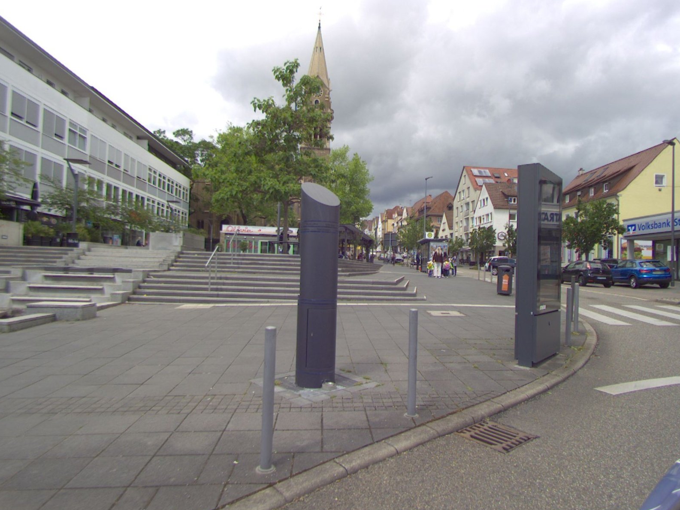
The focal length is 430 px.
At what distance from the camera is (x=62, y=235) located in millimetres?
26518

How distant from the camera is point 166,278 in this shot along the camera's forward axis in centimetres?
1365

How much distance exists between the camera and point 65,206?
2793 centimetres

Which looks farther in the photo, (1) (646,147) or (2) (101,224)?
(1) (646,147)

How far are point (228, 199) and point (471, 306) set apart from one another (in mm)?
11127

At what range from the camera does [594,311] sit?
38.4 ft

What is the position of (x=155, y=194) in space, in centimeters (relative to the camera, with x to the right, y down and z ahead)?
(-2161, -675, 5024)

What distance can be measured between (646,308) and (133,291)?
14.8 metres

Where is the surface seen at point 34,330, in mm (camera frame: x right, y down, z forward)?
(-5650, 1332, 7998)

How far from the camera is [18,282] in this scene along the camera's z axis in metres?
12.5

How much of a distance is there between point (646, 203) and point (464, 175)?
132ft

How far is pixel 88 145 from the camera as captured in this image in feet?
117

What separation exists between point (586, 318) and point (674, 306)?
194 inches

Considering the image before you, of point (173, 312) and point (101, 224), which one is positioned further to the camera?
point (101, 224)

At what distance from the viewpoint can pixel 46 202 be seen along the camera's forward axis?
2695 cm

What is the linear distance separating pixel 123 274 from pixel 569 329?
12.8 metres

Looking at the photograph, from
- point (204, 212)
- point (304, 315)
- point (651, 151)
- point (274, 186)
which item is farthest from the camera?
point (204, 212)

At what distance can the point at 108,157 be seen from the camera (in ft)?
129

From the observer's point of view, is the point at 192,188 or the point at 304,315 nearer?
the point at 304,315

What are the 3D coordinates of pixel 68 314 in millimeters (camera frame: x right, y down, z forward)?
(-5637, 1196, 8983)

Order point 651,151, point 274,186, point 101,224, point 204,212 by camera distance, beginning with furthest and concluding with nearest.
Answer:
point 204,212 > point 651,151 > point 101,224 > point 274,186

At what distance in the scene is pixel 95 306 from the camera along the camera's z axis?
34.9 ft

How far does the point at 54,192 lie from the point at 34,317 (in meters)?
21.8
